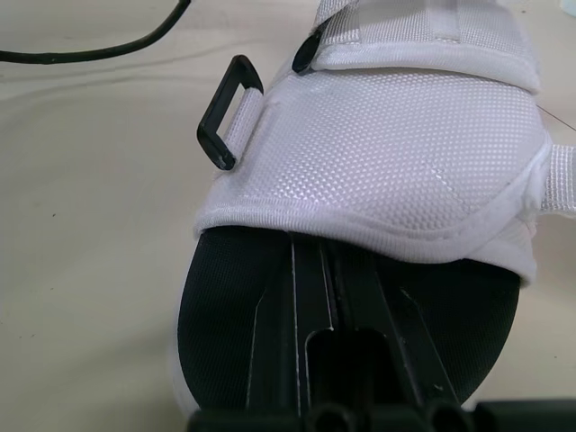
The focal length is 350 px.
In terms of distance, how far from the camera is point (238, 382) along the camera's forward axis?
7.6 cm

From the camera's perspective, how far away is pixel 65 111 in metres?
0.161

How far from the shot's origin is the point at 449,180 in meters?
0.075

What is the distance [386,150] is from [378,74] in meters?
0.028

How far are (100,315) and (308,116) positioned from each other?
0.265 feet

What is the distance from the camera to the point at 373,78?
93mm

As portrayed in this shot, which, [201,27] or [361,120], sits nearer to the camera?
[361,120]

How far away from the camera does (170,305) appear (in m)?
0.103

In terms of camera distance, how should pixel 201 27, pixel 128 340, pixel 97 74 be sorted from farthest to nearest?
pixel 201 27
pixel 97 74
pixel 128 340

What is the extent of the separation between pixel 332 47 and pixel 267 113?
2.6 cm

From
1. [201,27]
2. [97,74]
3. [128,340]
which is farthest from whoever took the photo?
[201,27]

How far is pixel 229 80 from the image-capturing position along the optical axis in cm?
9.4

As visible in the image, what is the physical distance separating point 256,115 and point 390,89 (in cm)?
3.7

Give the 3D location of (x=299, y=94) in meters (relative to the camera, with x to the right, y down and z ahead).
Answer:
(0.003, -0.035, 0.099)

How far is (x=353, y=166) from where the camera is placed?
77 mm

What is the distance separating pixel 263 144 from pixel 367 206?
0.118 feet

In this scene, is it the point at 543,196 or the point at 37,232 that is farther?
the point at 37,232

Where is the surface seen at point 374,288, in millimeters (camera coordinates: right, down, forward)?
(15, 13, 64)

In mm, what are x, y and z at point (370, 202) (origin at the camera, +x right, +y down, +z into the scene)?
(16, -3, 71)

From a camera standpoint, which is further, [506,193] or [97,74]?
[97,74]

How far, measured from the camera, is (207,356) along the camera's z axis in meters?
0.080

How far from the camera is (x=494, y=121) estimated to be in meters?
0.084

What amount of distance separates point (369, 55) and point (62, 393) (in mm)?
117
